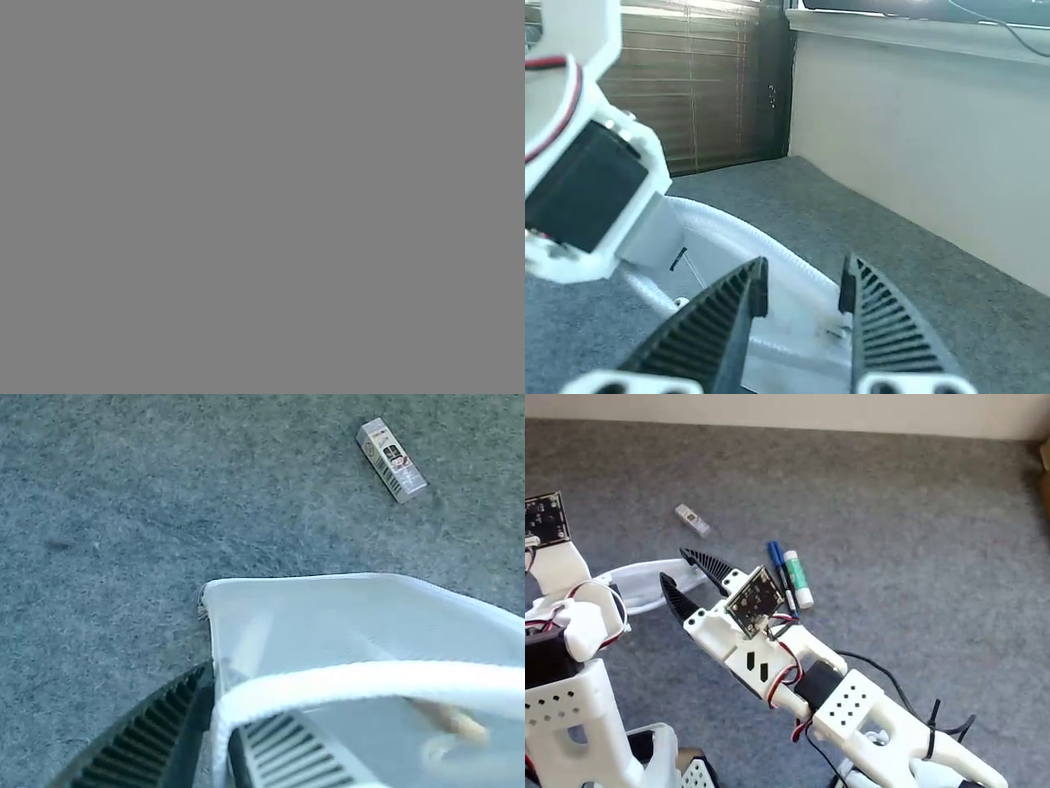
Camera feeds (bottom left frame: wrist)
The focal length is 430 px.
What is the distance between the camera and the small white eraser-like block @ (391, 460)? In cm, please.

29.1 centimeters from the camera.

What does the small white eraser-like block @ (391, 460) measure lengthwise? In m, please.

I'd say 0.061 meters.

